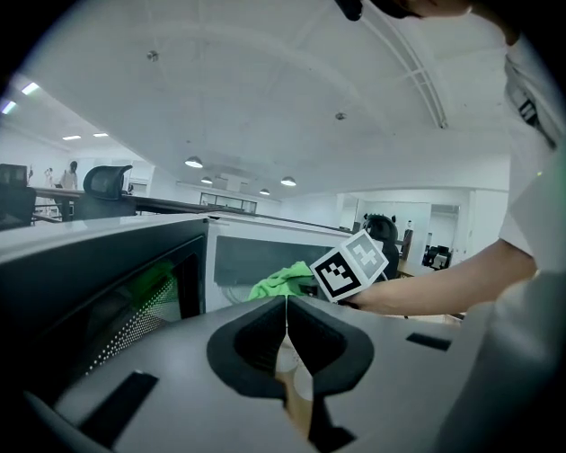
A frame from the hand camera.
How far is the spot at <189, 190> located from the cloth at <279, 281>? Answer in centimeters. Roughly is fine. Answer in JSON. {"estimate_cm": 853}
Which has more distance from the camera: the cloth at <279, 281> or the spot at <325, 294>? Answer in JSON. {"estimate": "cloth at <279, 281>"}
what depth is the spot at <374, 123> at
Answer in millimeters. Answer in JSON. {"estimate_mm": 2404}
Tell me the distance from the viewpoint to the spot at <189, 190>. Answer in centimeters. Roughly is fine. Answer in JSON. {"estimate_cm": 664}
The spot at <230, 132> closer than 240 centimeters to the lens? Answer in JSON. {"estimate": false}
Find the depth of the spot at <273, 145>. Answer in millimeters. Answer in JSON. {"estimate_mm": 4295}
